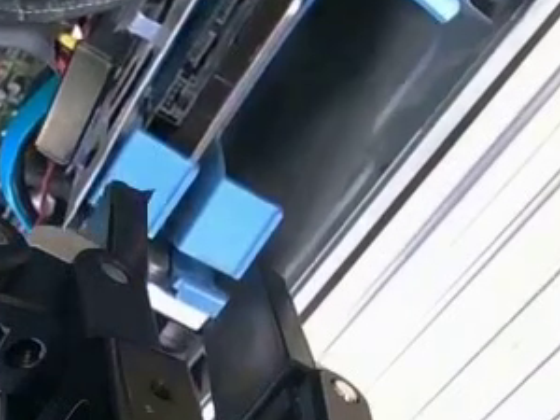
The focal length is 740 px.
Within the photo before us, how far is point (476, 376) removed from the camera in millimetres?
450

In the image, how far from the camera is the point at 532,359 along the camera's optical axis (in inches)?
17.74

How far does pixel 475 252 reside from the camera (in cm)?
41.3

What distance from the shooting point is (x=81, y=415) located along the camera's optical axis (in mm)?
89

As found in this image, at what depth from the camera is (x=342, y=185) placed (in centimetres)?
23.4

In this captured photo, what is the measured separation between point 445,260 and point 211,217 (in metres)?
0.226

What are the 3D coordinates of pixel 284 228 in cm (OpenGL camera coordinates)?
(0.1, -0.7, -25.1)

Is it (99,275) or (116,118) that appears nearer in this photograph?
(99,275)

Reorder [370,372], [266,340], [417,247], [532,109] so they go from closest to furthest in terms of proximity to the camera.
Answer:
[266,340], [532,109], [417,247], [370,372]

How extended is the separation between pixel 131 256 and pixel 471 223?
307 mm

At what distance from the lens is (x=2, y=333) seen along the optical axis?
0.335 ft

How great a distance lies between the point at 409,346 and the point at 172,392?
0.360 meters

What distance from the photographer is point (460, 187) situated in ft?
1.301

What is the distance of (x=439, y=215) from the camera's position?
1.319ft

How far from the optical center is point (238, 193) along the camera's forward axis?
21.4 cm

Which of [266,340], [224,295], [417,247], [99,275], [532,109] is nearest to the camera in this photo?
[99,275]

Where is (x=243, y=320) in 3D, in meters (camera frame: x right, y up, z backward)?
(-0.008, -0.023, -0.152)

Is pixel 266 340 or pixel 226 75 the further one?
pixel 226 75

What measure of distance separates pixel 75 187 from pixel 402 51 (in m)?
0.112

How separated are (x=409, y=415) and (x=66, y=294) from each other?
38.3cm

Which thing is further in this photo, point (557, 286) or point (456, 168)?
point (557, 286)

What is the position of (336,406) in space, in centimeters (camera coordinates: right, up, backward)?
(0.9, -3.1, -11.7)

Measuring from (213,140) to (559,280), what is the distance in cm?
27.0
